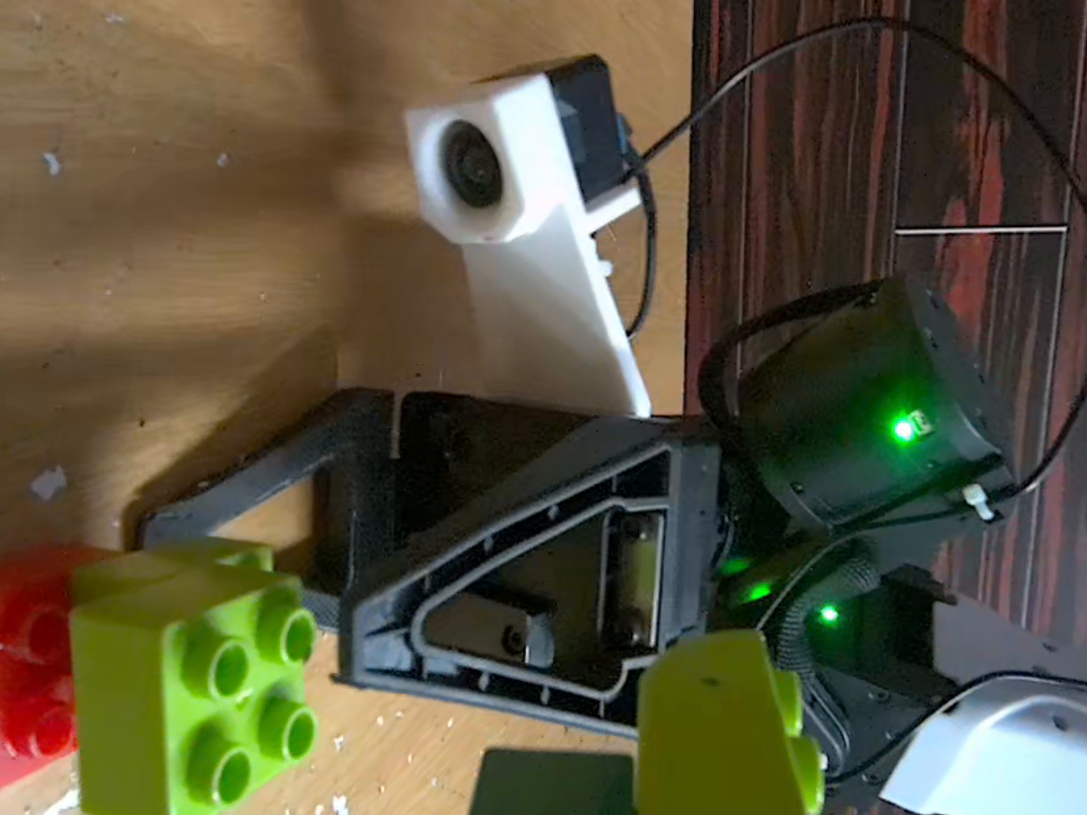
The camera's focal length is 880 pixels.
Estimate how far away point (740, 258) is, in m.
0.700
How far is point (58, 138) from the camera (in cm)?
17.0
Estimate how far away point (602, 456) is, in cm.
19.8
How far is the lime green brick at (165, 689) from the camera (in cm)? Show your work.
Physical size: about 3.6 cm
Edges: (75, 695), (304, 682)
Apparent size = sqrt((304 - 75)^2 + (695 - 682)^2) = 229 px
Depth = focal length * physical size / apparent size = 880 * 3.6 / 229 = 13.8 cm
